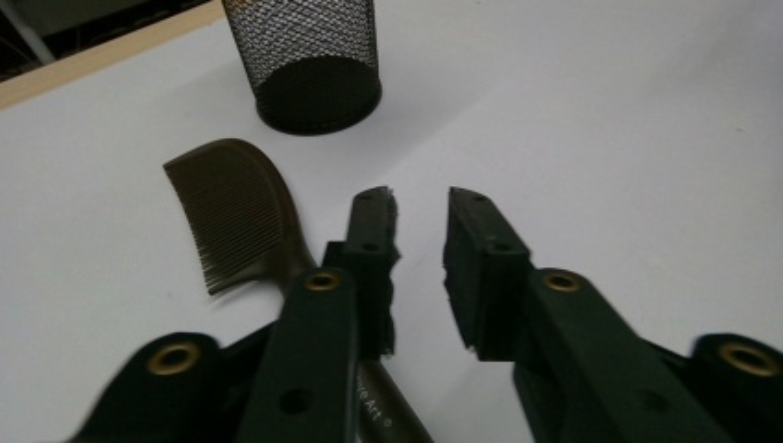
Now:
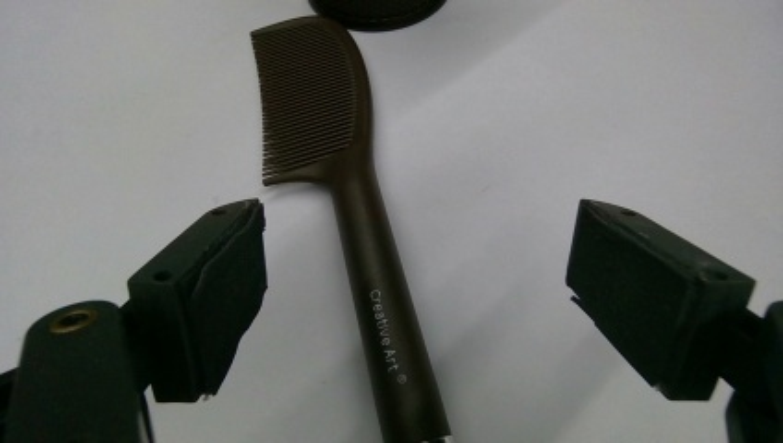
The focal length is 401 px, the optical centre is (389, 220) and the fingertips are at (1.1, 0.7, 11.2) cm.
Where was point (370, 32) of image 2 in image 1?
[311, 136]
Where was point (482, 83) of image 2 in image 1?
[411, 172]
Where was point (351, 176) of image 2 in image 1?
[291, 262]
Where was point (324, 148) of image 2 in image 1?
[258, 248]
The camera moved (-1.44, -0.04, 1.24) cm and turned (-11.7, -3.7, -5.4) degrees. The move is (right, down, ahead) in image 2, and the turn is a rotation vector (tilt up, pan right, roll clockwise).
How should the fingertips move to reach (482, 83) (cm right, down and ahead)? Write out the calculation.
Same point in image 1: (411, 172)
Lens distortion: small
Without the rotation = (411, 172) rotated by (11.7, 3.7, 5.4) degrees = (447, 89)
Disparity in x = 447 - 482 = -35 px
Pixels from centre = 447 - 389 = 58 px
Depth = (focal length * move right - pixels from centre * move ahead) / disparity = (401 * (-1.44) - 58 * 1.24) / (-35) = (-577.44 - 71.92) / (-35) = -649.36 / (-35) = 18.6 cm
Right of the camera = (x - centre x) * depth / focal length = (482 - 389) * 18.6 / 401 = 4.3 cm
Down from the camera = (y - centre y) * depth / focal length = (83 - 220) * 18.6 / 401 = -6.4 cm
Offset = (right, down, depth) - fingertips = (4.3, -6.4, 18.6) - (1.1, 0.7, 11.2) = (3.2, -7.1, 7.4) cm
Between the fingers? no
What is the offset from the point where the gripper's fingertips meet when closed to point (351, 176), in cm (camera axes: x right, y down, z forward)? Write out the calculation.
Same point in image 1: (291, 262)
Lens distortion: small
Without the rotation = (291, 262) rotated by (11.7, 3.7, 5.4) degrees = (318, 172)
Disparity in x = 318 - 351 = -33 px
Pixels from centre = 318 - 389 = -71 px
Depth = (focal length * move right - pixels from centre * move ahead) / disparity = (401 * (-1.44) - (-71) * 1.24) / (-33) = (-577.44 - (-88.04)) / (-33) = -489.4 / (-33) = 14.8 cm
Right of the camera = (x - centre x) * depth / focal length = (351 - 389) * 14.8 / 401 = -1.4 cm
Down from the camera = (y - centre y) * depth / focal length = (176 - 220) * 14.8 / 401 = -1.6 cm
Offset = (right, down, depth) - fingertips = (-1.4, -1.6, 14.8) - (1.1, 0.7, 11.2) = (-2.5, -2.3, 3.6) cm
Between the fingers? no
